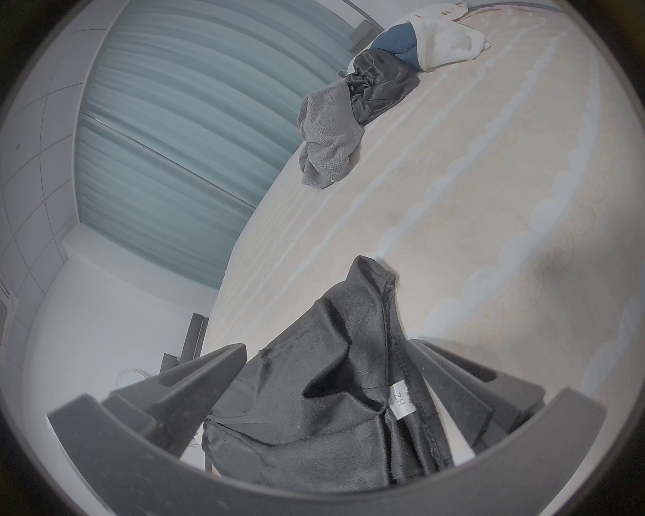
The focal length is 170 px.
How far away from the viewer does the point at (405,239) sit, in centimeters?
About 12.8 centimeters.
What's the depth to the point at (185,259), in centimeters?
About 188.8 centimeters.
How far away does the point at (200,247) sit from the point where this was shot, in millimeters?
About 1799 millimeters.
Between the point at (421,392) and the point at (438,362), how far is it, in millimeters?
About 30 millimeters.
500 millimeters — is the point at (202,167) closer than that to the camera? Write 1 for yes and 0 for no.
0
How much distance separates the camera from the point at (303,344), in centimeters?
About 15.1 centimeters.
